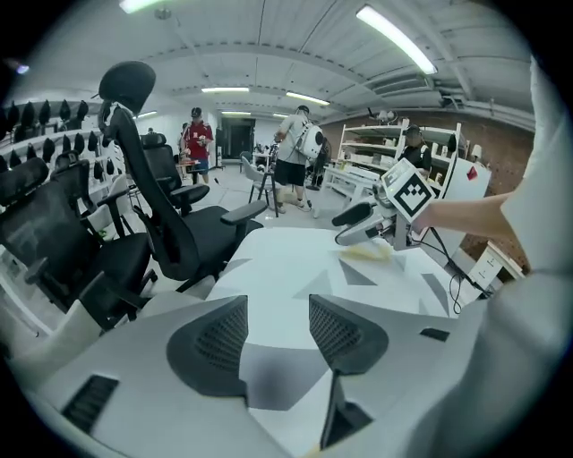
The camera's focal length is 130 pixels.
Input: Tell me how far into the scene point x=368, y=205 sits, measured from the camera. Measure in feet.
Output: 0.8 ft
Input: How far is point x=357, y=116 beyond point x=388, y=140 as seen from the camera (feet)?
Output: 3.8 ft
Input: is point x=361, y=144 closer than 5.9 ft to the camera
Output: no
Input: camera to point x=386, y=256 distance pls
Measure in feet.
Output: 0.8 ft
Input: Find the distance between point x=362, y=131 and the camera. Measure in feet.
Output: 9.1 ft
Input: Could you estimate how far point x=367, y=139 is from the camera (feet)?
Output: 9.5 ft
